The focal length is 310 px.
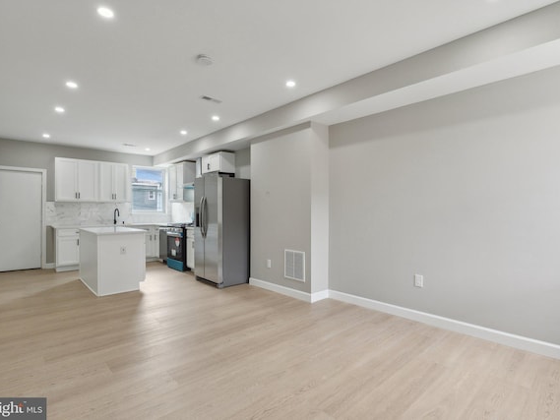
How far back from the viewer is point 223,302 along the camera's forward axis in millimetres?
4084

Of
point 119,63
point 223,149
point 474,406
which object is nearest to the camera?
point 474,406

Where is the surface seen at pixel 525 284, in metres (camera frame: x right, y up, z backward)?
(2.16, -0.66, -2.59)

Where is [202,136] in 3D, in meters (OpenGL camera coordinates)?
(-1.49, 1.43, -5.99)

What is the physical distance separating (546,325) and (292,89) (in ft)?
11.1

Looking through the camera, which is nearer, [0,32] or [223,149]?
[0,32]

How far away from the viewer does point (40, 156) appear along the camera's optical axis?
6.64 m

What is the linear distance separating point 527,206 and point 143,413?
331cm

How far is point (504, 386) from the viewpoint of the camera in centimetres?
206

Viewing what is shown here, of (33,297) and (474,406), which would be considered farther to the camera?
(33,297)

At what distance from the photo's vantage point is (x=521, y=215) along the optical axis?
2.61 metres

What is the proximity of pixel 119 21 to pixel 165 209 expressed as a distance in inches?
241

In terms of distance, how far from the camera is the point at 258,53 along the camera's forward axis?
287 cm

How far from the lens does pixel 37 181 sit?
661 cm

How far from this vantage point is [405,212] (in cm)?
341

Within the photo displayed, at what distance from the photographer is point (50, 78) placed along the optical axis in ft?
11.3

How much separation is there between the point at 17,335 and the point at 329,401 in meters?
3.08

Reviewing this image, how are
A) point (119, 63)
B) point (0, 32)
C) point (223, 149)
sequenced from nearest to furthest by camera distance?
point (0, 32), point (119, 63), point (223, 149)

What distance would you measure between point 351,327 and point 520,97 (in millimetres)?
2664

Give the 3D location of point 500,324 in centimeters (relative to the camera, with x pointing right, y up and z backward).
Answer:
(202, -105, -271)

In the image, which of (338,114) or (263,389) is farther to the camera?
(338,114)

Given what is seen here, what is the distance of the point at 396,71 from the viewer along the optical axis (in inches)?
116

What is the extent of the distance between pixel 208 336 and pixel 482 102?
345 centimetres
